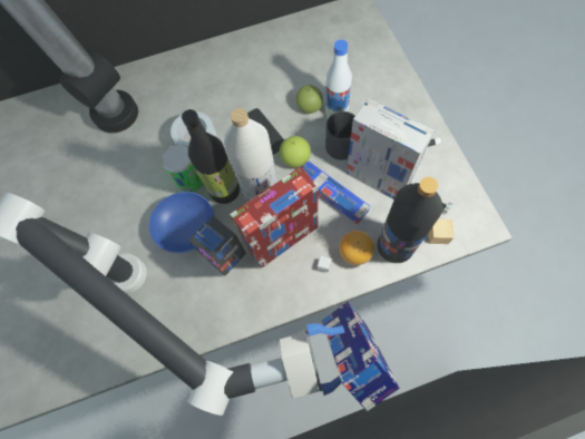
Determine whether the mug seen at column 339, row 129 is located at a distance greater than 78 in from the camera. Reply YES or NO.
NO
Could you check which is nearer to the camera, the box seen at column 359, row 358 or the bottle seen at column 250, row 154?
the box
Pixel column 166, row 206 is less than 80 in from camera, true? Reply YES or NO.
YES
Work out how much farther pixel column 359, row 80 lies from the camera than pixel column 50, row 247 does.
16.3 in
